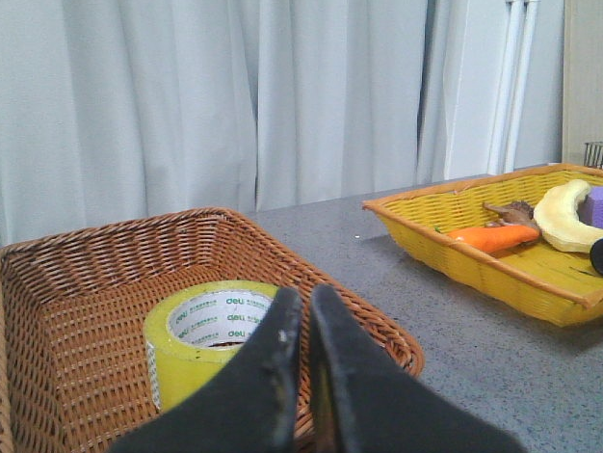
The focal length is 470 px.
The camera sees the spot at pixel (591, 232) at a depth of 22.5 in.
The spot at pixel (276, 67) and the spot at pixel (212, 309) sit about 16.7 in from each other.
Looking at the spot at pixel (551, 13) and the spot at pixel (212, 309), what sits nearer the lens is the spot at pixel (212, 309).
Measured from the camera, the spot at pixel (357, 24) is 28.5 in away.
